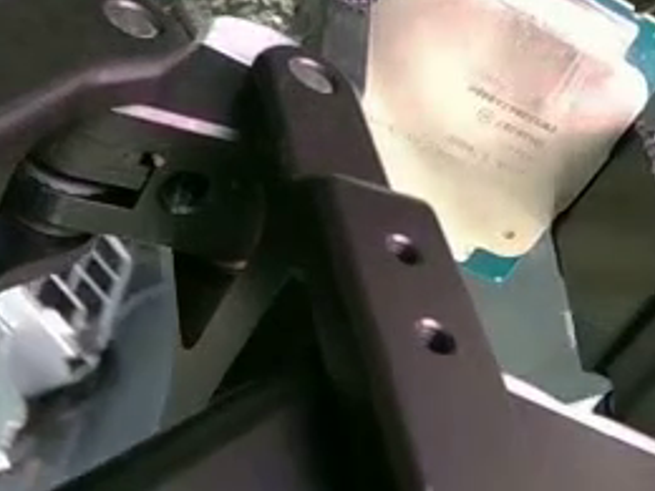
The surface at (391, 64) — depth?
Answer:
Approximately 14.2 centimeters.
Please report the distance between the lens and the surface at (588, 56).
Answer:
Somewhere near 13.8 centimeters.
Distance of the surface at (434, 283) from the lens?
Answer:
About 8.5 centimeters.
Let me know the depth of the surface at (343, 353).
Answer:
Maybe 7.8 centimeters.
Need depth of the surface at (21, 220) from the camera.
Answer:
The surface at (21, 220) sits about 10.3 centimeters away.
